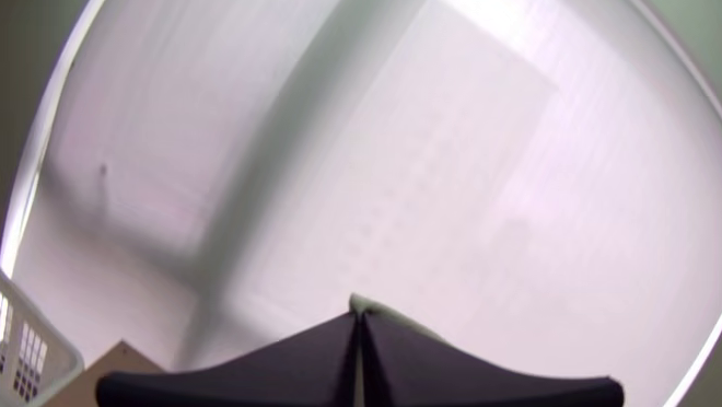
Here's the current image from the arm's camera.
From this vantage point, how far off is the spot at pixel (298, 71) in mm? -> 624
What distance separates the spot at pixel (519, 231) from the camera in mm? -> 680
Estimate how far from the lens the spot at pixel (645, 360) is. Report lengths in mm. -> 744
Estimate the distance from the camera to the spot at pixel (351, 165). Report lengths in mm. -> 652
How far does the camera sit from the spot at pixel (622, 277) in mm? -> 704
